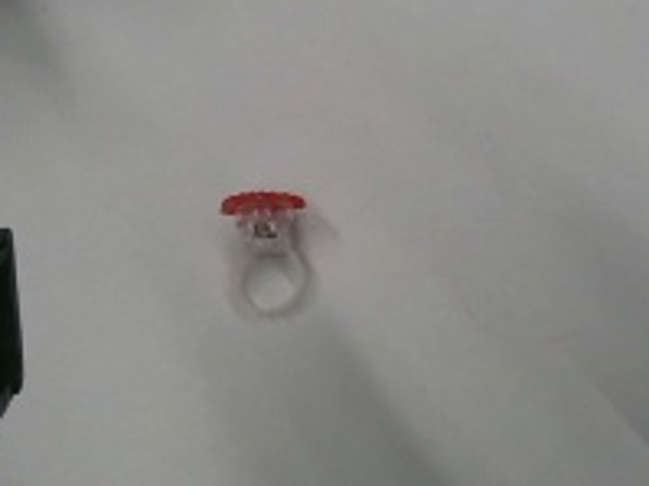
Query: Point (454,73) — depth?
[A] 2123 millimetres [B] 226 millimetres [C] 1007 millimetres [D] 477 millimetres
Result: B
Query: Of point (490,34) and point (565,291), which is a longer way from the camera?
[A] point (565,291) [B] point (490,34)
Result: B
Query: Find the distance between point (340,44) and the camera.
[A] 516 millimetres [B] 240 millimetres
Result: B
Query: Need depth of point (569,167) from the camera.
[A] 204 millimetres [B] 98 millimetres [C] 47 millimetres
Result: A
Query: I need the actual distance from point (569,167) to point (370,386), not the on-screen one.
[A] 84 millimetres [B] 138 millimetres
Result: A
